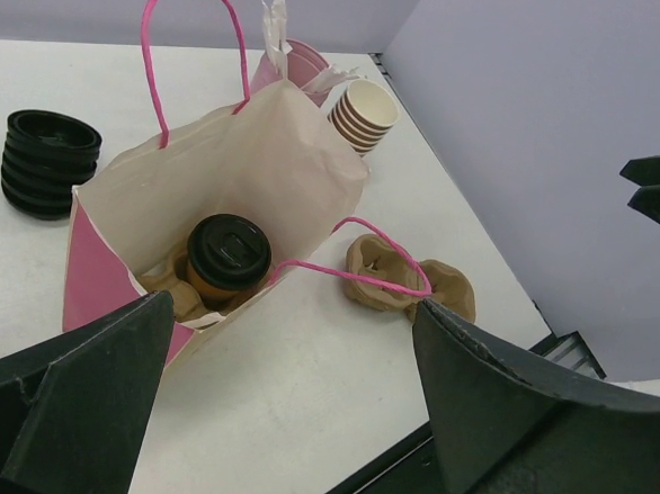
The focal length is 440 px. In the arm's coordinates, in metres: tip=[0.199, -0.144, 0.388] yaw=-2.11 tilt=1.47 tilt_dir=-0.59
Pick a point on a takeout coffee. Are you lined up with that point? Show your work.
Takeout coffee: at (230, 249)
Where the gripper would land if it went straight down: (136, 454)
Gap right in the image ~ 0.039 m
Gap up in the image ~ 0.186 m
Image right, in the arm's axes = (cos(yaw), sin(yaw)) = (cos(-2.11), sin(-2.11)) = (-0.513, -0.858)
Image up, in the arm's axes = (-sin(yaw), cos(yaw)) = (0.858, -0.513)
Move = gap right * image right + gap up * image up = 0.039 * (-0.513, -0.858) + 0.186 * (0.858, -0.513) = (0.140, -0.129) m
Target = tip + move = (0.199, -0.144) + (0.140, -0.129) = (0.339, -0.273) m
Distance to move = sqrt(0.140**2 + (-0.129)**2) = 0.190 m
Lined up (within 0.02 m)? 0.190 >= 0.02, so no
